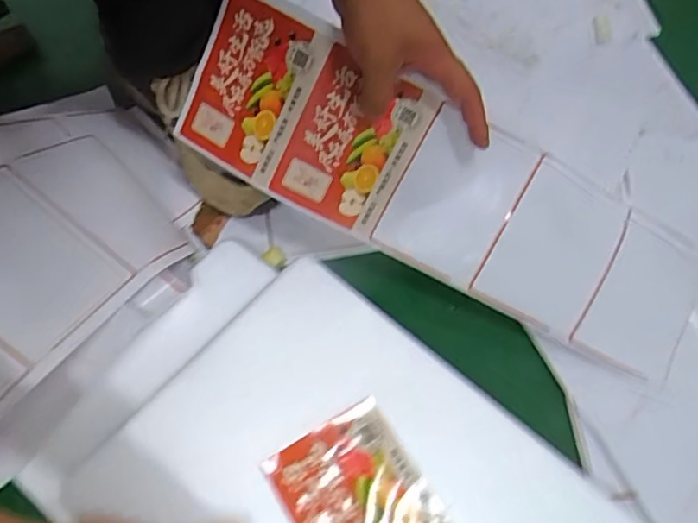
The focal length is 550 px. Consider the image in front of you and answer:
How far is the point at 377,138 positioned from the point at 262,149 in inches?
3.88

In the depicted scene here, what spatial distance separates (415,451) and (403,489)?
28mm

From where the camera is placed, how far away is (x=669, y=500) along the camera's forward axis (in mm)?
439

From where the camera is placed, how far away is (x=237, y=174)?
1.560 feet

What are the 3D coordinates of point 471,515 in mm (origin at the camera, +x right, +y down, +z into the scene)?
(86, 180, 387)

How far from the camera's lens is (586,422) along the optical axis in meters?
0.469

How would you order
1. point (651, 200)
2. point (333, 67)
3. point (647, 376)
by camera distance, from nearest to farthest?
point (333, 67)
point (647, 376)
point (651, 200)

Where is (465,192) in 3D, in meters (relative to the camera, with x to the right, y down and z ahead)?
(0.099, -0.059, 0.470)

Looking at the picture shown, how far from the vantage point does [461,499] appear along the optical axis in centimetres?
39.1

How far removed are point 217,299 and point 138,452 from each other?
0.147 meters

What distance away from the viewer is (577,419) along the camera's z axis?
47.0 cm

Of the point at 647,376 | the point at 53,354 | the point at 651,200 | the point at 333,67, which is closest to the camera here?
the point at 53,354

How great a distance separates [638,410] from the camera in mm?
480

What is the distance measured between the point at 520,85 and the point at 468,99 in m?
0.250

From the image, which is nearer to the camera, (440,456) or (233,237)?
(440,456)

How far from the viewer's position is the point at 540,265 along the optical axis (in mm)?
490

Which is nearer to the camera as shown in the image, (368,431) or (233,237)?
(368,431)

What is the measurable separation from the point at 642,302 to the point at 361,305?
0.255 metres

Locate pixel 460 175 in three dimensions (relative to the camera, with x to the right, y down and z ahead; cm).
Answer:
(9.4, -7.3, 46.8)

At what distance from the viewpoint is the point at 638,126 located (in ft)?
2.009

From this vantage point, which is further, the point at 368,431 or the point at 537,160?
the point at 537,160

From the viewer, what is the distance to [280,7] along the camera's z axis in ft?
1.444

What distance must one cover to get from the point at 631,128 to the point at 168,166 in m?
0.506
